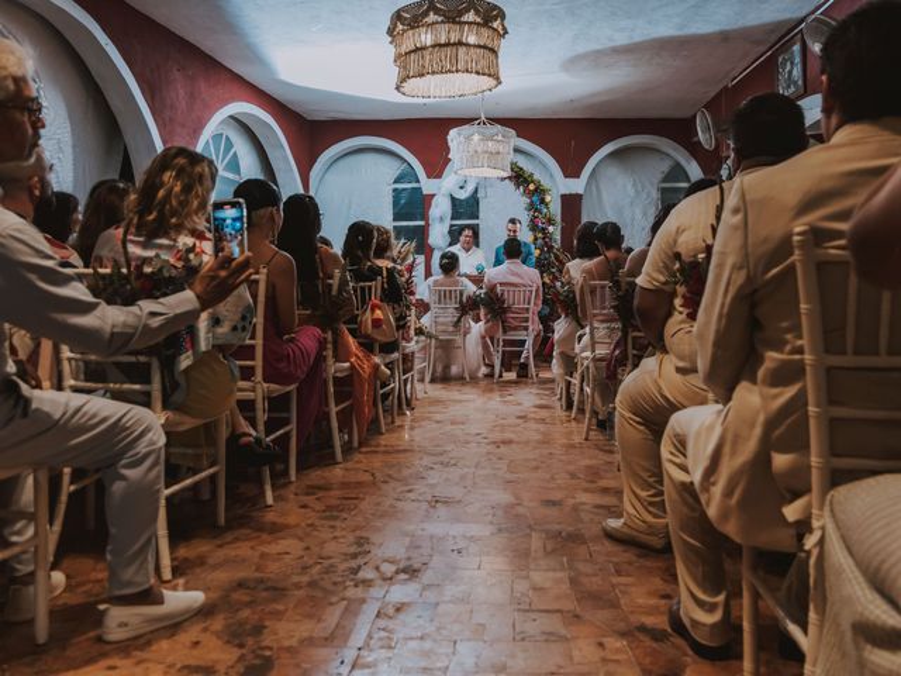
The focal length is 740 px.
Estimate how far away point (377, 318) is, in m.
4.05
